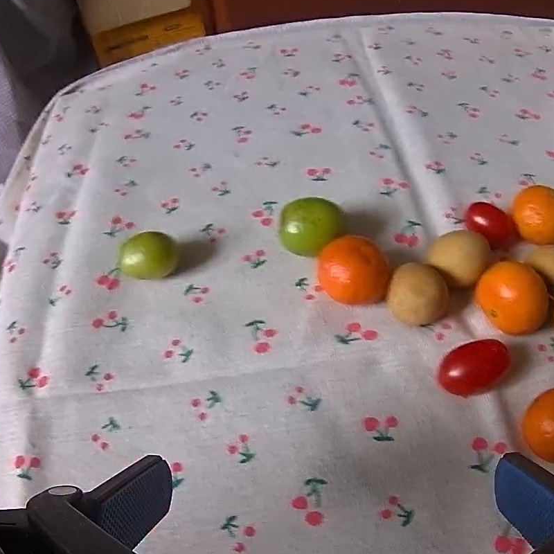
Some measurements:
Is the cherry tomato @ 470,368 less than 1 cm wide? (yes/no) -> No.
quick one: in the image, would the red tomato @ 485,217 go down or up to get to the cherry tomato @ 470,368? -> Down.
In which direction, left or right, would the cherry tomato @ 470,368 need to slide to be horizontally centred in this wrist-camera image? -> Left.
